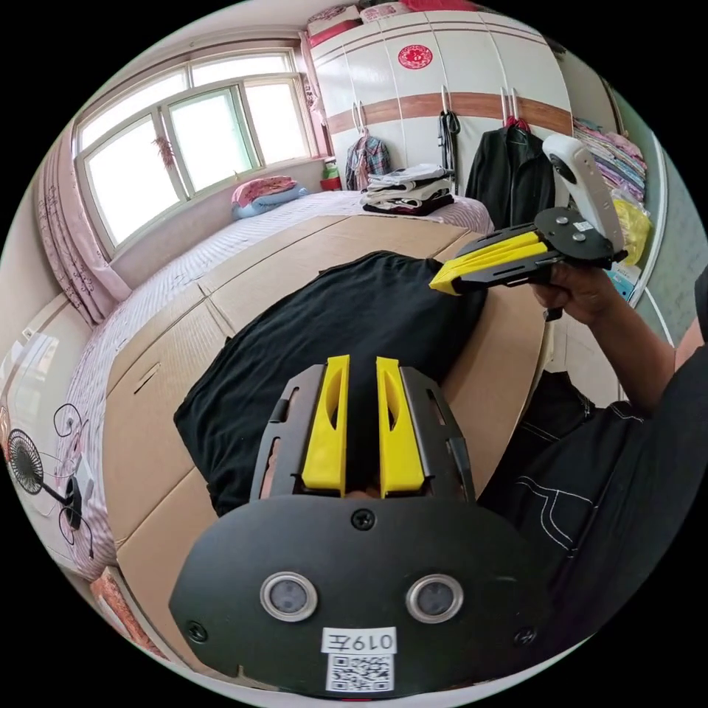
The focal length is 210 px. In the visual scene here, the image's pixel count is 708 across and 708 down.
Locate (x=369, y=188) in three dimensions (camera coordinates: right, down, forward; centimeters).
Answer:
(7.0, -89.5, 88.4)

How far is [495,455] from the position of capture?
0.213m

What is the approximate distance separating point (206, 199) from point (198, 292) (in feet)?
7.452

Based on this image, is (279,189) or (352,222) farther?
(279,189)

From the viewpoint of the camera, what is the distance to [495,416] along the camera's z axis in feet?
0.793

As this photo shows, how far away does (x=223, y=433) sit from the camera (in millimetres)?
256

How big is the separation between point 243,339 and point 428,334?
1.175 ft

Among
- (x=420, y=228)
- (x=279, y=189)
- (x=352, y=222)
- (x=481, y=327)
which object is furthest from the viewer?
(x=279, y=189)

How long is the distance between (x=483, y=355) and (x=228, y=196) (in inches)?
124.32

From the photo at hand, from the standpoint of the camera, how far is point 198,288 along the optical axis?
73.3 centimetres

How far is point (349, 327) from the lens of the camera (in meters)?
0.365

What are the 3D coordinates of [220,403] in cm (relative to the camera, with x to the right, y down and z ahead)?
(-22.6, 7.6, 29.9)

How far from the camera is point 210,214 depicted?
181.8 centimetres

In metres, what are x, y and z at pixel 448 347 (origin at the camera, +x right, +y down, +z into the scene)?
(0.134, -0.015, 0.288)

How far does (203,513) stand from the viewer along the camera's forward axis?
20.1 cm

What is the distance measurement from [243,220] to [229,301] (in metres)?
2.082

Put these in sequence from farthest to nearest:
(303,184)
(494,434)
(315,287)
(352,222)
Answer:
(303,184)
(352,222)
(315,287)
(494,434)

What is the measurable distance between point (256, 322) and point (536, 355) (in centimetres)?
55.6

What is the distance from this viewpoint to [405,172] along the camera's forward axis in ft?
2.702

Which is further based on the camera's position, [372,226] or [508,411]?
[372,226]

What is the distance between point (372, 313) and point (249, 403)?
260 millimetres

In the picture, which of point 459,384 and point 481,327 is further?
point 481,327

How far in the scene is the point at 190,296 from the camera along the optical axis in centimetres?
69.5
